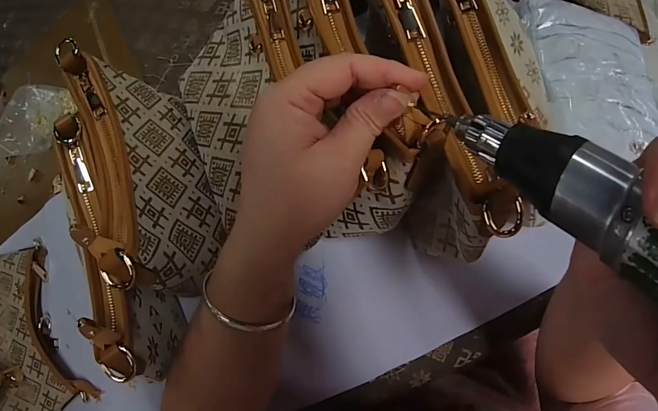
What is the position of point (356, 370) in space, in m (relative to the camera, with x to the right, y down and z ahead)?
(0.024, 0.147, 0.334)

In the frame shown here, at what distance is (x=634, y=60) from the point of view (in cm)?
31.0

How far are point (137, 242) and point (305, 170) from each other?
12.4 cm

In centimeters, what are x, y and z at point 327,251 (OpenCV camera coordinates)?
(-0.1, 4.2, 36.0)

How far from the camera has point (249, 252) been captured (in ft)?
0.653

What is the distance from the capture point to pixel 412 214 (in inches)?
12.72

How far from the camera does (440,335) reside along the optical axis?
1.074 feet

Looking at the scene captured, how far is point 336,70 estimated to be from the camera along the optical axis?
180 mm

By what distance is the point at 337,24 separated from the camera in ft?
0.878

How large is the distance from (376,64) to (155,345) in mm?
242

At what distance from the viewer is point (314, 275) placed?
0.358 m

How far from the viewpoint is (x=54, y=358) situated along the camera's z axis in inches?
14.05

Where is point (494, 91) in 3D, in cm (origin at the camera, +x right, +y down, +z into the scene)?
(11.1, -7.9, 24.5)

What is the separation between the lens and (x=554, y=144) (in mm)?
127
